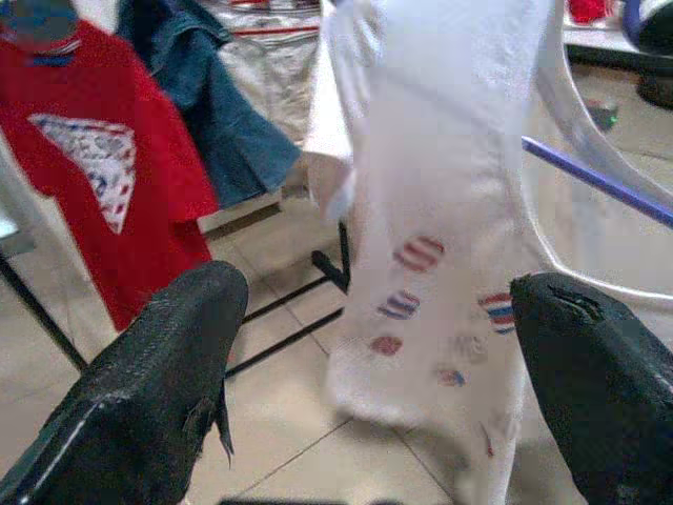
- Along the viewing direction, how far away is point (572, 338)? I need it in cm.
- approx. 7.6 cm
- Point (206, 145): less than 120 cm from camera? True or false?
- true
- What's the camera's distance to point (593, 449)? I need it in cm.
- approx. 7.1 cm
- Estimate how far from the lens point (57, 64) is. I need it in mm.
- approx. 557 mm
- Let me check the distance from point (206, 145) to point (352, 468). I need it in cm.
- approx. 68.1 cm
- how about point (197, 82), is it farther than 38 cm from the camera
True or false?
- true
